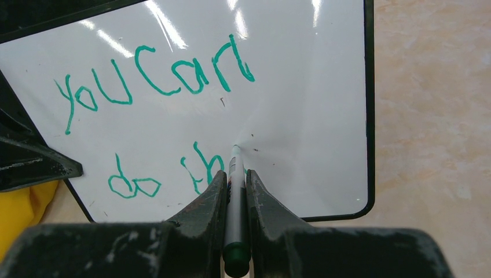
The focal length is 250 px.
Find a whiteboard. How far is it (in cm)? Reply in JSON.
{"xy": [162, 81], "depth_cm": 20.0}
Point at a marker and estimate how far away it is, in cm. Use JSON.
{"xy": [235, 241], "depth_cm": 8.7}
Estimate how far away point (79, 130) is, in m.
0.23
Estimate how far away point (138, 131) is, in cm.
22.4
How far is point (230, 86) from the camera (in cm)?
19.4
